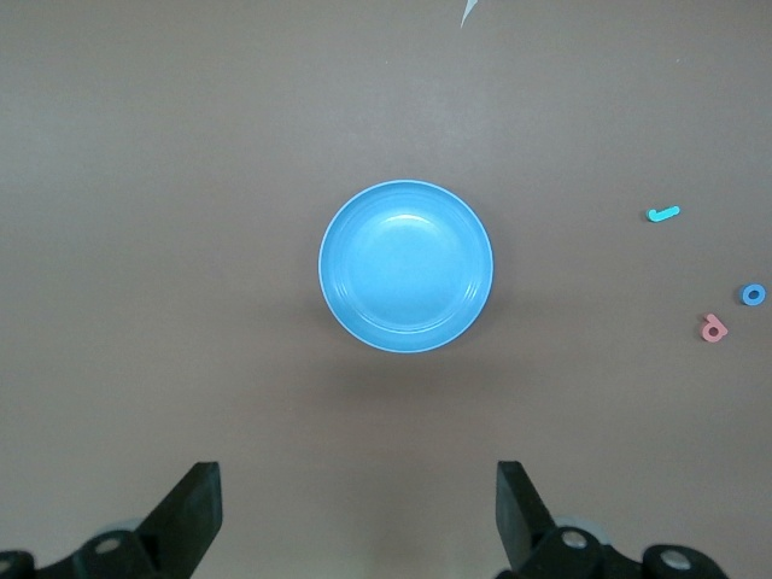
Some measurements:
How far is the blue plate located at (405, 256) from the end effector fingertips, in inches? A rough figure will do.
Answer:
16 inches.
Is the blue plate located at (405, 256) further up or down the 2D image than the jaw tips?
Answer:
Up.
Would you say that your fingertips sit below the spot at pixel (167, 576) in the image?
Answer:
No.
